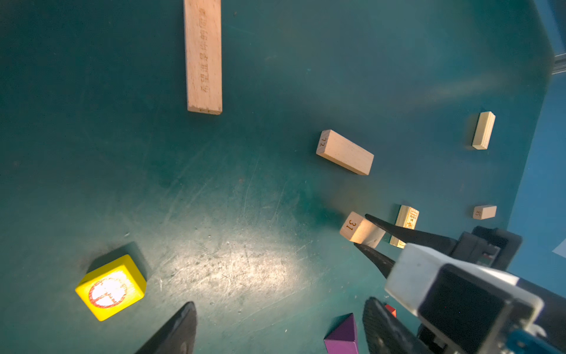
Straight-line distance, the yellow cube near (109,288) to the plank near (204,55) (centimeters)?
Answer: about 16.7 centimeters
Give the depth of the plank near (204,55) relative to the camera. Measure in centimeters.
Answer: about 14.4 centimeters
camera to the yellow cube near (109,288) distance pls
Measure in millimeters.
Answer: about 137 millimeters
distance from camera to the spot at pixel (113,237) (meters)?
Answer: about 0.148 meters
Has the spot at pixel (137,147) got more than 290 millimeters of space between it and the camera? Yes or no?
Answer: no
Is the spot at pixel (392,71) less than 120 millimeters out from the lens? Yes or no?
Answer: no
